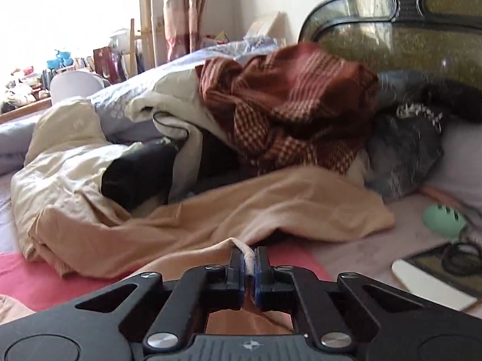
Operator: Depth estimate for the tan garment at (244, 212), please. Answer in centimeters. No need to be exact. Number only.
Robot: 45
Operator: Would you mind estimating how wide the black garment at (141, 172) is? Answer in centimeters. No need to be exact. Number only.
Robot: 9
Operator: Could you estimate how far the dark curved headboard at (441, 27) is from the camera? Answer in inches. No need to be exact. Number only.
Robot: 26
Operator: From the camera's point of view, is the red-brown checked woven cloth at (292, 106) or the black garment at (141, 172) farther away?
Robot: red-brown checked woven cloth
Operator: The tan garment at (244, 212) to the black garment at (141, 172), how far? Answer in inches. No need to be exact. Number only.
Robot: 7
